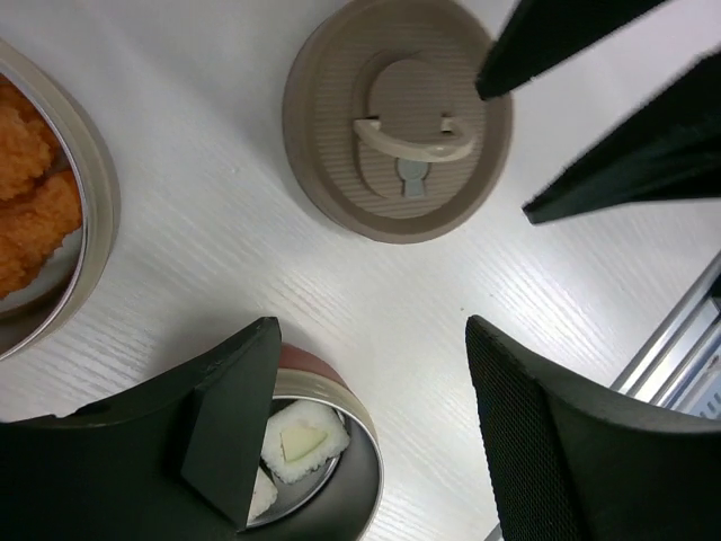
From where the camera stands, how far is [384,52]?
0.196m

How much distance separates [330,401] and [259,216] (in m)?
0.091

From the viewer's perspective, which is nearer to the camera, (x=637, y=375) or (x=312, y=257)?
(x=312, y=257)

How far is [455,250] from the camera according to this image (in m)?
0.252

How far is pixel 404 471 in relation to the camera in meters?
0.281

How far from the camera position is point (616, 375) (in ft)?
1.096

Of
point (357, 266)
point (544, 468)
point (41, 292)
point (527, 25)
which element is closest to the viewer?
point (544, 468)

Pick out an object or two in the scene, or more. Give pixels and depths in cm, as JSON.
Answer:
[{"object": "steel-rimmed tier", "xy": [100, 193], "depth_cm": 14.4}, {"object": "lid", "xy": [395, 118], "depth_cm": 20.4}]

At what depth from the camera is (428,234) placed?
0.733ft

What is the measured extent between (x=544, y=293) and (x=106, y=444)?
10.77 inches

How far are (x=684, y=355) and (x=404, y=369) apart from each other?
25.6cm

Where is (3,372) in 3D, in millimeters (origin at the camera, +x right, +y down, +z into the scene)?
(-155, 43, 186)

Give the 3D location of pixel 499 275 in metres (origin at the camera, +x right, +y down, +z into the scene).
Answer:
(0.081, 0.003, 0.268)

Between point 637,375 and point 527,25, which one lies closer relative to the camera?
point 527,25

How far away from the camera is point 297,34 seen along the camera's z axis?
0.193 m

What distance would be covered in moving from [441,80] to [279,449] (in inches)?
7.50

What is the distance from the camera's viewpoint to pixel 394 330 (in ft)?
0.823

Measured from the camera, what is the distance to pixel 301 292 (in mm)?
225
